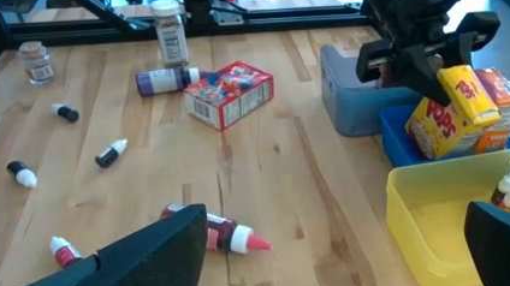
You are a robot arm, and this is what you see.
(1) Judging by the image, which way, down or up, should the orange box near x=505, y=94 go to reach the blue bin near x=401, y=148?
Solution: Down.
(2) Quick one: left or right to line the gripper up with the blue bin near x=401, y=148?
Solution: Right.
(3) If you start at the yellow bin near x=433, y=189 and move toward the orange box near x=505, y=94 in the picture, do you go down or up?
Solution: Up.
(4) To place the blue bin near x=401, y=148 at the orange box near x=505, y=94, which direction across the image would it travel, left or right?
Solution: Right.
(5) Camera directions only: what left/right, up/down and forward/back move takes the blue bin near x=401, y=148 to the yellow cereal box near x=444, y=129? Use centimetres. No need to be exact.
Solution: 5 cm right, 2 cm up, 2 cm back.
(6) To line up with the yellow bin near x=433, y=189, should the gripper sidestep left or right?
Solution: Right.
